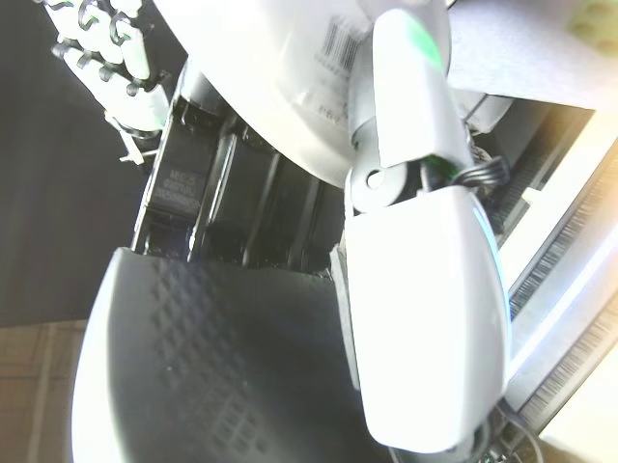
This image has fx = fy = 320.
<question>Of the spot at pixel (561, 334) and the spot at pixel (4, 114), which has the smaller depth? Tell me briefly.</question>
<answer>the spot at pixel (561, 334)</answer>
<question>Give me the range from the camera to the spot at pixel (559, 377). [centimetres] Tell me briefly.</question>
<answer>About 41.8cm from the camera.</answer>
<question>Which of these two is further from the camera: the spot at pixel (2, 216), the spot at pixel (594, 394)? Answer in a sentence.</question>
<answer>I'd go with the spot at pixel (2, 216).</answer>
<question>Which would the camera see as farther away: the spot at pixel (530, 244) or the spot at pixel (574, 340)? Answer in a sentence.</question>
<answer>The spot at pixel (530, 244) is more distant.</answer>
